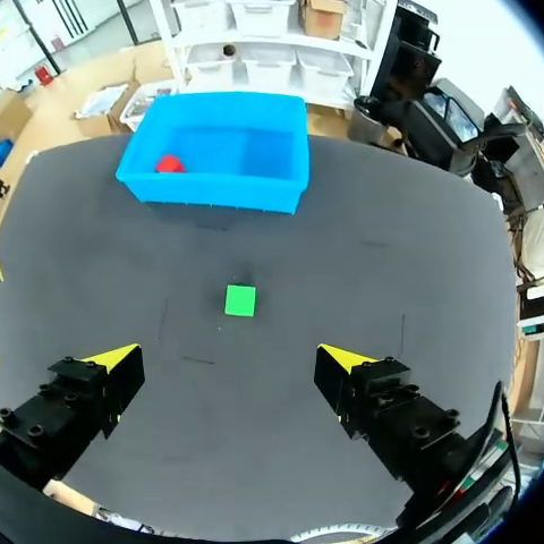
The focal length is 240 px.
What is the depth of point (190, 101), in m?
0.294
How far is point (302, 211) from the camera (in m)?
0.293
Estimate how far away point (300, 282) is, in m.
0.269
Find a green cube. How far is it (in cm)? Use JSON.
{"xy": [239, 299], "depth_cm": 24.0}
